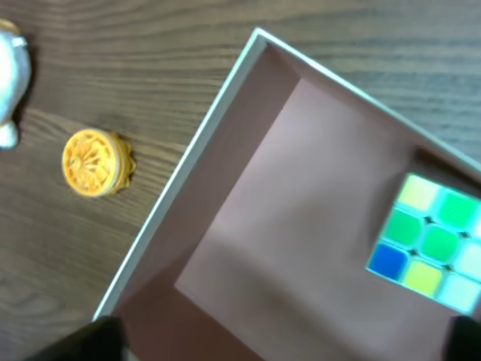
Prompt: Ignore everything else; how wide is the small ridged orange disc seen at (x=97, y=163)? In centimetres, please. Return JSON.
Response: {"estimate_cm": 5.4}

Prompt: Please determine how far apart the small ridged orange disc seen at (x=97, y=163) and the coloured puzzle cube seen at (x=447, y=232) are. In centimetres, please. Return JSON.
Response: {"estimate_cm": 24.4}

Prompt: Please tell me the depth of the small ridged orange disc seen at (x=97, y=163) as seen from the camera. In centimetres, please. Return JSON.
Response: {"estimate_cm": 27.7}

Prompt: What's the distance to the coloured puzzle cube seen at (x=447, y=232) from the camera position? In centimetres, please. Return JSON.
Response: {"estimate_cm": 18.2}

